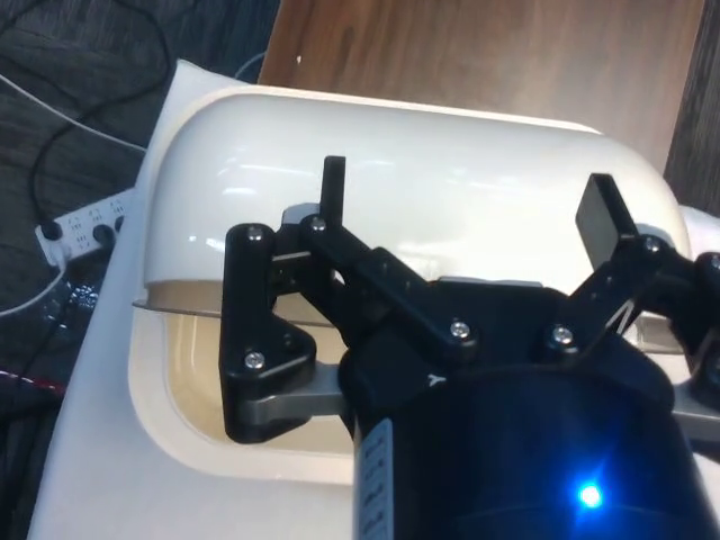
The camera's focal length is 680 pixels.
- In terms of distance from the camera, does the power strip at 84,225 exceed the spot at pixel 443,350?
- Yes
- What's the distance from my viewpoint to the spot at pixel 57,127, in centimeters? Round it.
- 140 cm
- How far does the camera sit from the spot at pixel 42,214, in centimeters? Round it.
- 138 cm
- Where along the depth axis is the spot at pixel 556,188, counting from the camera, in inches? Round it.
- 15 in
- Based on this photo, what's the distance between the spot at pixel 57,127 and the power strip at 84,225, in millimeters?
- 218 mm
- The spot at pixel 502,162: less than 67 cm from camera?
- Yes
